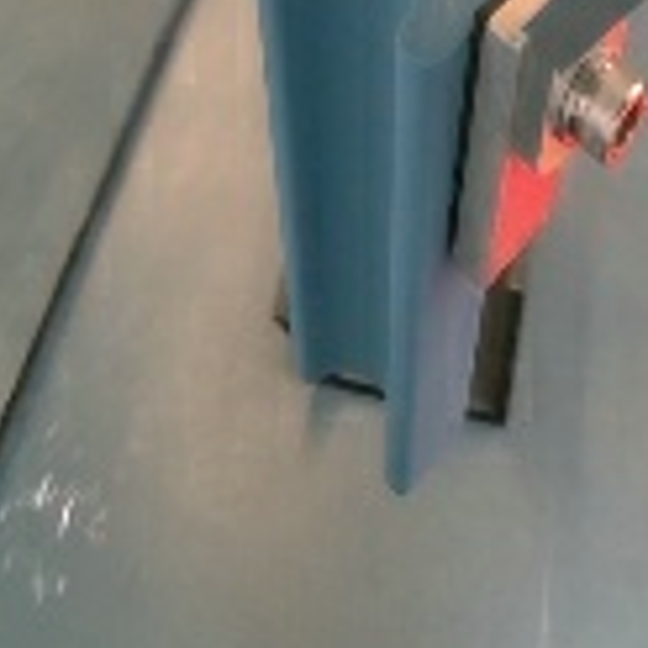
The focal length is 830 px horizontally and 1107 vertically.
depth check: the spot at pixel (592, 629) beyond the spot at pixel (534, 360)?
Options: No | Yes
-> No
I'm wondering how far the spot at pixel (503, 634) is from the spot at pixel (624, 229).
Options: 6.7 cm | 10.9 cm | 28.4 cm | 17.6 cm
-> 17.6 cm
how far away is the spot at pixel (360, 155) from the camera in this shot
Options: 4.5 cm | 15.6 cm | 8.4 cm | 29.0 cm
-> 15.6 cm
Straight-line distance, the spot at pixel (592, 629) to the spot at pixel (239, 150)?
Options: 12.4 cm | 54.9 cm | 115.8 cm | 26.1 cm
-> 26.1 cm
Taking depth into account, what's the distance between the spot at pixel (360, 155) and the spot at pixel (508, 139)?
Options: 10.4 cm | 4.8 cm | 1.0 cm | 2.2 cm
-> 4.8 cm
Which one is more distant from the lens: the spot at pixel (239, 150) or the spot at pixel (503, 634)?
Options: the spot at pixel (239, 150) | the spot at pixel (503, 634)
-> the spot at pixel (239, 150)
